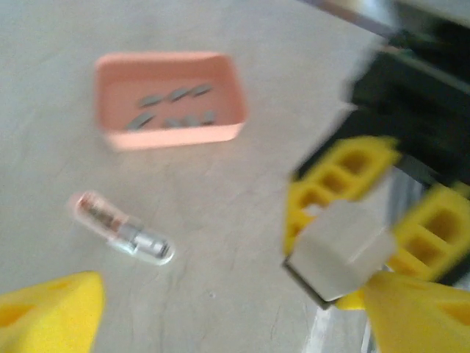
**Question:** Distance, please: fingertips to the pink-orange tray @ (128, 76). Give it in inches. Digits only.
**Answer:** 15.2

